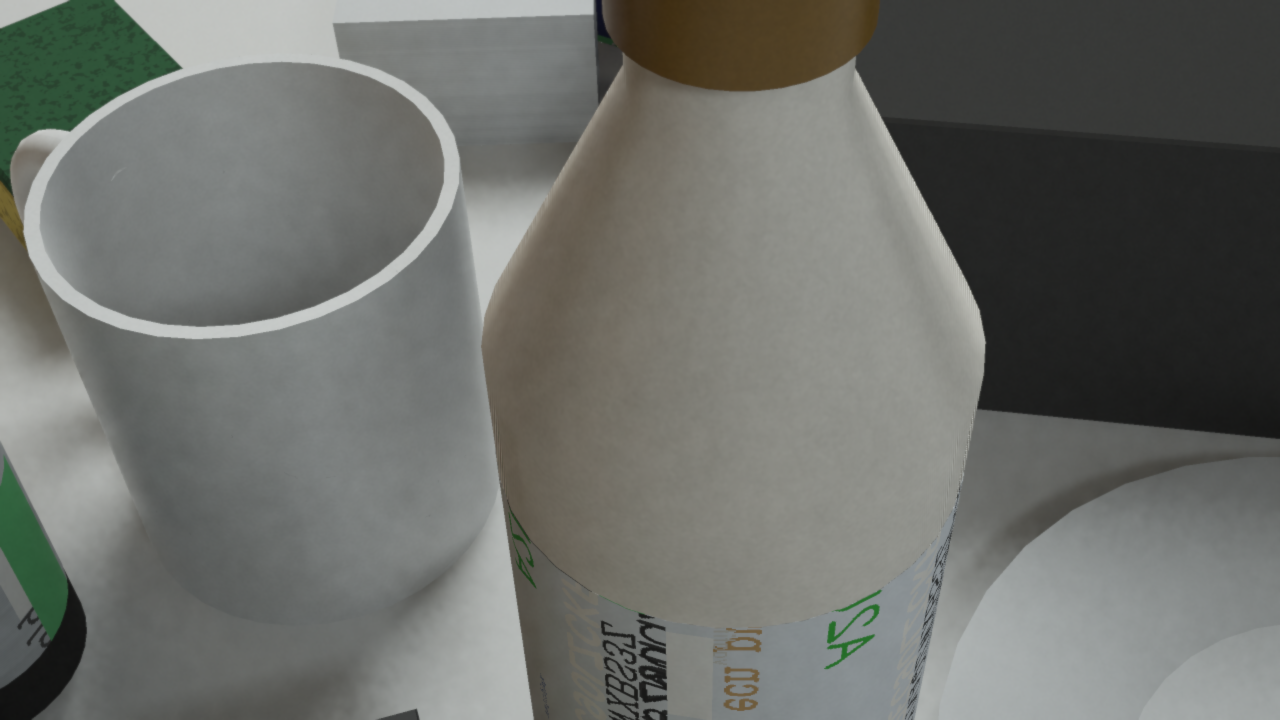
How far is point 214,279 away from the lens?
0.375 m

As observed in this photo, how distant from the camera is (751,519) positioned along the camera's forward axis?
0.609ft

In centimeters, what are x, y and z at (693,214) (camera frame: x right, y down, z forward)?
(0.6, -1.6, 17.3)

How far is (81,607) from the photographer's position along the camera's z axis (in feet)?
1.156

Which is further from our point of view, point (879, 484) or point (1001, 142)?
point (1001, 142)

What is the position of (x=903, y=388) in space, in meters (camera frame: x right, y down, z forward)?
(0.031, 0.003, 0.187)

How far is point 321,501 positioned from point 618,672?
12.2cm

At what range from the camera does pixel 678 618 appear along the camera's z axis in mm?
201

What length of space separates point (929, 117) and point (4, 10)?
33.5cm

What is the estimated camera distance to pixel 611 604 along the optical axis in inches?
8.07

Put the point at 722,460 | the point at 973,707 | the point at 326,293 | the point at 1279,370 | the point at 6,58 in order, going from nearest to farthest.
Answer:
the point at 722,460 < the point at 973,707 < the point at 1279,370 < the point at 326,293 < the point at 6,58

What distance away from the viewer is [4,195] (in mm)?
418

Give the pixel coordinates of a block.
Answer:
(485,62)

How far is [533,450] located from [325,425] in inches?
4.79

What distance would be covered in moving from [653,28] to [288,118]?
208 mm

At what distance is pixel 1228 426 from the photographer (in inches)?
14.94

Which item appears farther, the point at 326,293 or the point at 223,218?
the point at 326,293

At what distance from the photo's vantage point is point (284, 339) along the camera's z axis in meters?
0.287
